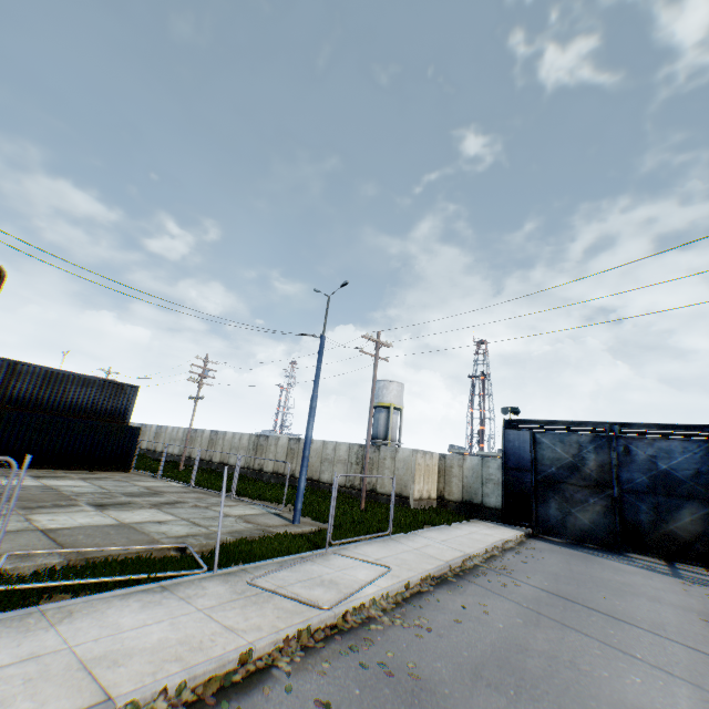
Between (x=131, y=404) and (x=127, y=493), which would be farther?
(x=131, y=404)

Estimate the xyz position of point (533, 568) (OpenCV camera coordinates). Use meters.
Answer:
(6.10, 7.31, 12.09)

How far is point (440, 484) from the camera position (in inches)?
925

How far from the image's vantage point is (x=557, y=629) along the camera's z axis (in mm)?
7398

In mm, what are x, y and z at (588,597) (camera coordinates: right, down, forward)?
(6429, 6672, 9727)

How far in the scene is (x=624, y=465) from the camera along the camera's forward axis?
722 inches

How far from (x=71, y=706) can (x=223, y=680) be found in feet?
5.40

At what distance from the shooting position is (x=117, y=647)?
4691 mm

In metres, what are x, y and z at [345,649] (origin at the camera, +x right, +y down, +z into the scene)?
(-0.15, 4.73, 5.68)

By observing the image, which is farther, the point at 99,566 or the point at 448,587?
the point at 448,587

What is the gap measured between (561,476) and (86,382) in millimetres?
30565

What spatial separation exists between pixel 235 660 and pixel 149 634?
1351mm

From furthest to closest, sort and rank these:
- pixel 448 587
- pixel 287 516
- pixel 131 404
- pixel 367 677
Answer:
pixel 131 404
pixel 287 516
pixel 448 587
pixel 367 677

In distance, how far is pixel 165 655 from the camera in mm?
4648

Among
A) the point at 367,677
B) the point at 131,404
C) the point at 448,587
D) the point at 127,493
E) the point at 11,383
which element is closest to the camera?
the point at 367,677

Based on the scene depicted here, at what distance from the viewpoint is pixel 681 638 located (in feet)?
25.3

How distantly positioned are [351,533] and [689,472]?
53.8ft

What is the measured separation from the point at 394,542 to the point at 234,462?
882 inches

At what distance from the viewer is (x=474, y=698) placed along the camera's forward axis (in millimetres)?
4848

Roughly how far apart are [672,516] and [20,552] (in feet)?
79.4

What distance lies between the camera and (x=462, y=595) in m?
8.73

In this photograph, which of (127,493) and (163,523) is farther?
(127,493)

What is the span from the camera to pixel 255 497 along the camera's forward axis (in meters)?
19.3
